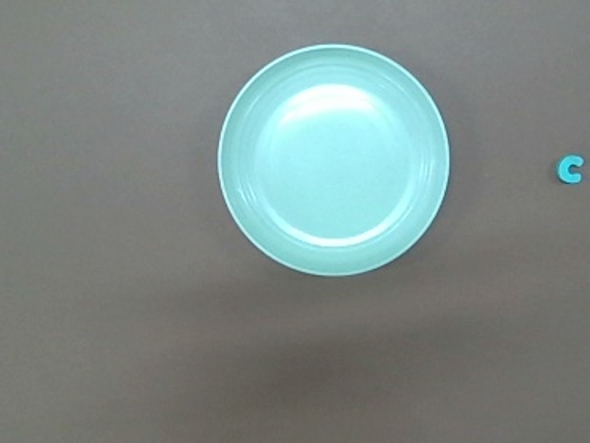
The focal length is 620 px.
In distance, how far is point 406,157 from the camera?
1.783 ft

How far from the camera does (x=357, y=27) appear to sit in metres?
0.538

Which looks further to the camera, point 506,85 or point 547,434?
point 547,434

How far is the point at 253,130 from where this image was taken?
54.3cm

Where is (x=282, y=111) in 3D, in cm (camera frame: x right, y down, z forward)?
(-1.0, -9.6, 54.4)

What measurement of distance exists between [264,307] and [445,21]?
30.3 cm

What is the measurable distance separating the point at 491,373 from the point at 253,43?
1.226ft

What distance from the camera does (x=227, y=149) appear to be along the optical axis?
53.7 cm

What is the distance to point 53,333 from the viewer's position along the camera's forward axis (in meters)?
0.594

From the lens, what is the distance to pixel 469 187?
1.810 ft

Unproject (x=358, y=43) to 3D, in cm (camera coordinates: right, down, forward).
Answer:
(5.6, -15.5, 54.0)

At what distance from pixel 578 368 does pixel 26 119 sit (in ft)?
1.831

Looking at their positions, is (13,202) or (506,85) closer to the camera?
(506,85)

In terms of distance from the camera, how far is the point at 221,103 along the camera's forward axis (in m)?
0.554

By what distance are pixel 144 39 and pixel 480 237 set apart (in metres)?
0.347

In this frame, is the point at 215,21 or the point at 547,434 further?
the point at 547,434

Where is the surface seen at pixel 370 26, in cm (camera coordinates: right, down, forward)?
(6.6, -16.9, 53.7)

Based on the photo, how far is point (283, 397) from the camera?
59.0 centimetres

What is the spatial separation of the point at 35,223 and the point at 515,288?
1.463 ft

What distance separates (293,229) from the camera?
1.828ft

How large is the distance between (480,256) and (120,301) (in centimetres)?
33.6
